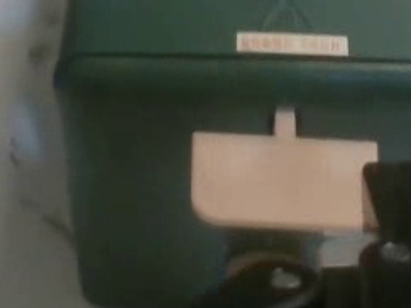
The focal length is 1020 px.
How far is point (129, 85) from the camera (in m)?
0.273
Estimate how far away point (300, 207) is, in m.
0.266
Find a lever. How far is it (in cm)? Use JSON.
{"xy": [284, 180], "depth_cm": 27.0}
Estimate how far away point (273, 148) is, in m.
0.275
